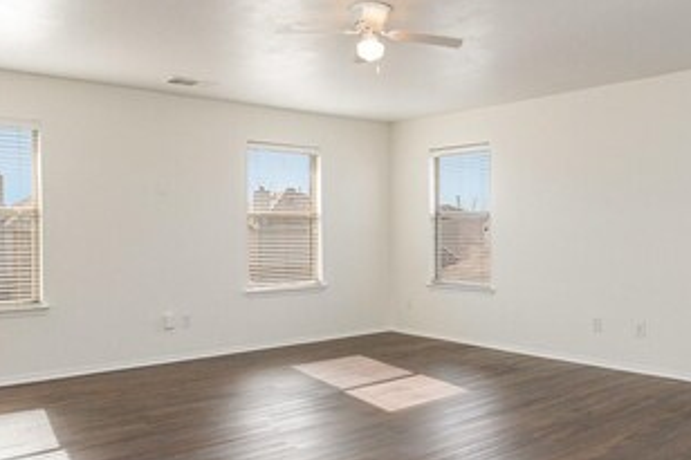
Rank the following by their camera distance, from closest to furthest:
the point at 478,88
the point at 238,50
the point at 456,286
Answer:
the point at 238,50 → the point at 478,88 → the point at 456,286

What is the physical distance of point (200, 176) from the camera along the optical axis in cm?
667

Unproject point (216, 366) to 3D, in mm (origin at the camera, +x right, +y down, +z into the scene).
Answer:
(-1130, 1231, 6213)

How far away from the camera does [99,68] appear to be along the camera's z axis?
5.54m

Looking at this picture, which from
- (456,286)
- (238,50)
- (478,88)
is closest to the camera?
(238,50)

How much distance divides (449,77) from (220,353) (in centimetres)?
344

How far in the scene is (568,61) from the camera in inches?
198

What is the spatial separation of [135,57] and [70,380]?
2669 mm

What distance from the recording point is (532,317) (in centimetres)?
647

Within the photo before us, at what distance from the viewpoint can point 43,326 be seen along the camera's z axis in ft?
19.1

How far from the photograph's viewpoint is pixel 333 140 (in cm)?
761

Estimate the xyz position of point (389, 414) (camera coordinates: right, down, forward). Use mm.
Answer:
(309, 1240, 4543)

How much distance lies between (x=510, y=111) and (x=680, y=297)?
2.49 metres

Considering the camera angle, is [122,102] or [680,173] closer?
[680,173]

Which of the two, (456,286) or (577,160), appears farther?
(456,286)

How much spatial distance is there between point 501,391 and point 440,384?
0.50 metres

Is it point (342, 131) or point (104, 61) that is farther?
point (342, 131)

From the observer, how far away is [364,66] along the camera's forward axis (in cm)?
516

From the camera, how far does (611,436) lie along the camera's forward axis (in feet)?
12.8

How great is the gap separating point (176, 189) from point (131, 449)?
3.08m

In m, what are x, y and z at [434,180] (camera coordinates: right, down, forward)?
(1.02, -0.55, 7.60)

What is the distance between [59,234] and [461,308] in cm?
395

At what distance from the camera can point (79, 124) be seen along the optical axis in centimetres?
600
